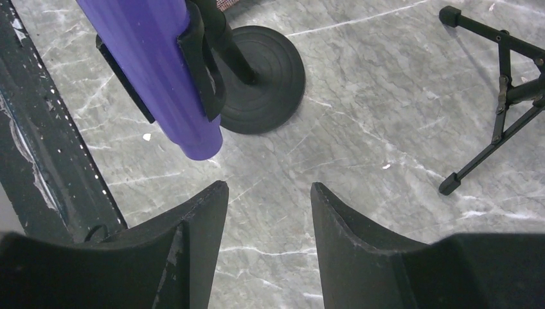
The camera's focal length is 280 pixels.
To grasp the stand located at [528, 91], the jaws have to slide right.
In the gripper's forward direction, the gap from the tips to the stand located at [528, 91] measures 0.102 m.
